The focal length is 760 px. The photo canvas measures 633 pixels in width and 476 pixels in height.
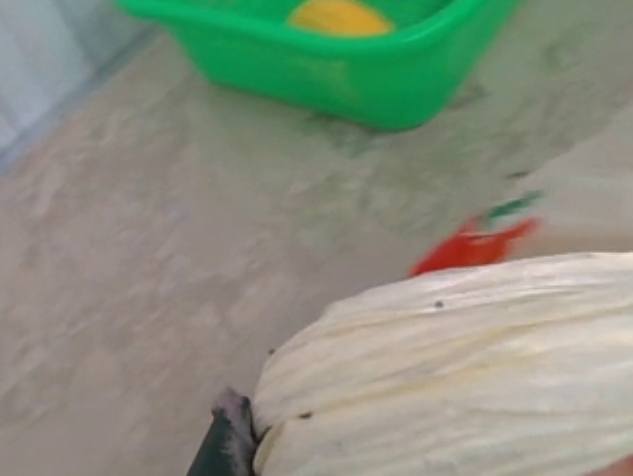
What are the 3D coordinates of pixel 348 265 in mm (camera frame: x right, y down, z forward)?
(17, 14, 420)

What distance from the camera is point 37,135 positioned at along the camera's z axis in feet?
1.94

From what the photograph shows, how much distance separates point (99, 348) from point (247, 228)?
0.11 metres

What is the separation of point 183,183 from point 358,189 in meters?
0.12

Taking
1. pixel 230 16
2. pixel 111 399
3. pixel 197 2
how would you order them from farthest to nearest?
pixel 197 2, pixel 230 16, pixel 111 399

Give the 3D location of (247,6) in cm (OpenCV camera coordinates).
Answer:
(-5.5, -18.5, 59.0)

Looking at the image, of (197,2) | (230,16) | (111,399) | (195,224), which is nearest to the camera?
(111,399)

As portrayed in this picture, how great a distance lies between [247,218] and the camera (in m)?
0.46

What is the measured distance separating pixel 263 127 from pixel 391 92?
4.37 inches

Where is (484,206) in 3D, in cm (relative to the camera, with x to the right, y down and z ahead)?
(9.1, -1.8, 42.4)

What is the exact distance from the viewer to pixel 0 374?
0.42m

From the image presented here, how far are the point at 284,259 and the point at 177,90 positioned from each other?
0.636 feet

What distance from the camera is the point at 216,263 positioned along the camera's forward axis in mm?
442

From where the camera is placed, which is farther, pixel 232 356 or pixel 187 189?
pixel 187 189

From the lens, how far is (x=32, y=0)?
1.829 ft

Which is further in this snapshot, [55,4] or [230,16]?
[55,4]

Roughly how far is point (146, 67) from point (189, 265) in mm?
215

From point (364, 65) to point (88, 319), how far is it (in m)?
0.21

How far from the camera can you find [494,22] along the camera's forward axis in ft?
1.55

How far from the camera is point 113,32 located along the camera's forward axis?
24.66 inches

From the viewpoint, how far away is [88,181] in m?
0.51

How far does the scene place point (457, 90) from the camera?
18.65 inches
